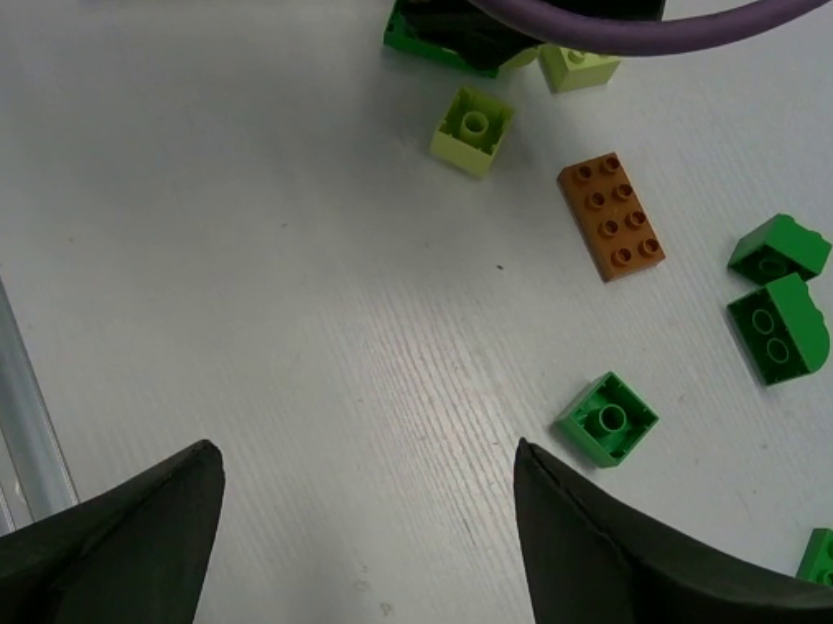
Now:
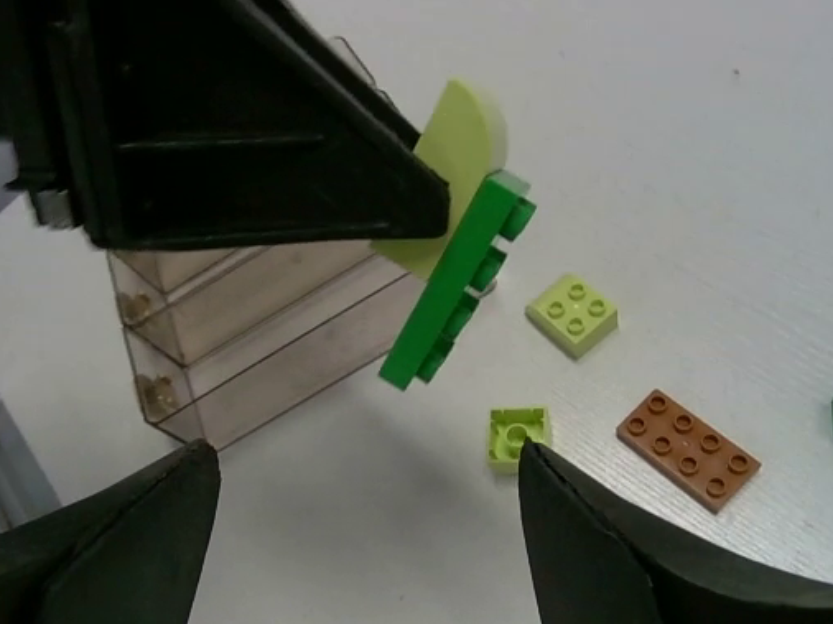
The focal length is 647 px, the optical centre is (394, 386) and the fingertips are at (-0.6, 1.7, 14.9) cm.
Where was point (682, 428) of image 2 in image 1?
[620, 196]
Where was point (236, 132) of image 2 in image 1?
out of view
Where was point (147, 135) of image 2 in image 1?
out of view
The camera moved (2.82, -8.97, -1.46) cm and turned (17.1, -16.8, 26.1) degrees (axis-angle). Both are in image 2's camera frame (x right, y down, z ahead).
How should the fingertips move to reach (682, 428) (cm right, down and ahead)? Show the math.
Same point in image 1: (620, 196)
Lens distortion: small
Corrected for the turn = (620, 196) rotated by (-17.1, 16.8, -26.1) degrees = (756, 249)
Disparity in y = 249 − 428 = -179 px
Pixels from centre = 249 − 386 = -137 px
Depth = (focal length × move down − pixels from centre × move ahead) ÷ disparity = (647 × (-8.97) − (-137) × (-1.46)) ÷ (-179) = (-5803.59 − 200.02) ÷ (-179) = -6003.61 ÷ (-179) = 33.5 cm
Right of the camera = (x − centre x) × depth ÷ focal length = (682 − 394) × 33.5 ÷ 647 = 14.9 cm
Down from the camera = (y − centre y) × depth ÷ focal length = (428 − 386) × 33.5 ÷ 647 = 2.2 cm
From the fingertips = (right, down, depth) − fingertips = (14.9, 2.2, 33.5) − (-0.6, 1.7, 14.9) = (15.5, 0.5, 18.6) cm
Between the fingers? no
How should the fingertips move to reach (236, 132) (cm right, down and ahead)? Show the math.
Same point in image 1: out of view, so can't triangulate
Depth ≈ 15.3 cm
Right of the camera = (x − centre x) × depth ÷ focal length = (236 − 394) × 15.3 ÷ 647 = -3.7 cm
Down from the camera = (y − centre y) × depth ÷ focal length = (132 − 386) × 15.3 ÷ 647 = -6.0 cm
From the fingertips = (right, down, depth) − fingertips = (-3.7, -6.0, 15.3) − (-0.6, 1.7, 14.9) = (-3.1, -7.7, 0.4) cm
Between the fingers? no
